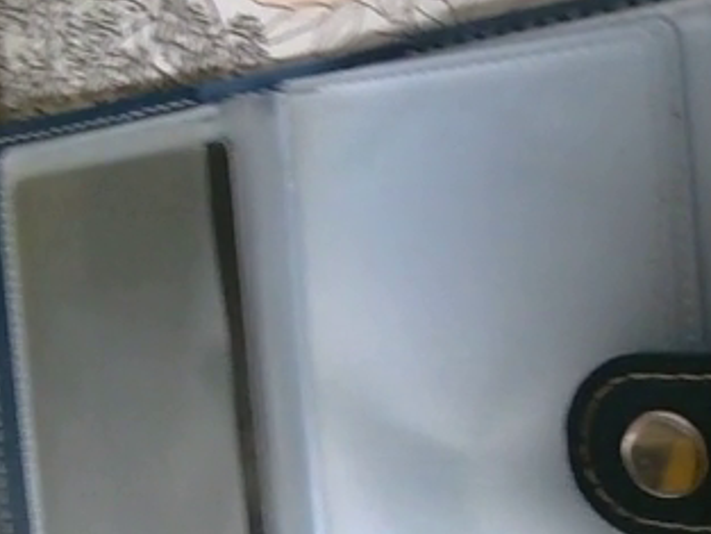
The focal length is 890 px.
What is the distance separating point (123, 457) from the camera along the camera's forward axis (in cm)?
15.9

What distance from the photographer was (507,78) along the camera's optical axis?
11.6 centimetres

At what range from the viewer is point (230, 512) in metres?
0.14

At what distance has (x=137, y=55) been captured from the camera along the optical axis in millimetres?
166

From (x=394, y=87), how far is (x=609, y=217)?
36 mm

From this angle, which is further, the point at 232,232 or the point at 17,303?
the point at 17,303

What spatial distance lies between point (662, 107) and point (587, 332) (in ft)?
0.10

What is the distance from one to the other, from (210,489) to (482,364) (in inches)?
2.17

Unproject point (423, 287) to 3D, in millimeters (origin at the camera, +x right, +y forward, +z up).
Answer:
(10, 122, -3)

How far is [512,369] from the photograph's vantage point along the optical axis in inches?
4.49

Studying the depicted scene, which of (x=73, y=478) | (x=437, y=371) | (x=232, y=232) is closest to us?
(x=437, y=371)

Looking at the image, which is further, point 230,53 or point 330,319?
point 230,53

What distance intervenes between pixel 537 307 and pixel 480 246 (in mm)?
12

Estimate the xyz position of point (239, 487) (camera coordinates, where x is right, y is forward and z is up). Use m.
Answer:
(-0.018, 0.143, -0.035)

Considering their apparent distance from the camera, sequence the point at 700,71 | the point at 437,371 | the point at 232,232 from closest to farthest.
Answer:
the point at 700,71 < the point at 437,371 < the point at 232,232

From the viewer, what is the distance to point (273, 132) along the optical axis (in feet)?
0.45

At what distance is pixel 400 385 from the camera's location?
0.12 meters

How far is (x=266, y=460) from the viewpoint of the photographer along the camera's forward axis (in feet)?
0.46

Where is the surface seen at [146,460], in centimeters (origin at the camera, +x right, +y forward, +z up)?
(-3.5, 15.5, -3.3)

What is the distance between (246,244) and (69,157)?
0.136 feet

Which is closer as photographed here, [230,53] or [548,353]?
[548,353]

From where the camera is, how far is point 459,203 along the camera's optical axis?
0.395 feet
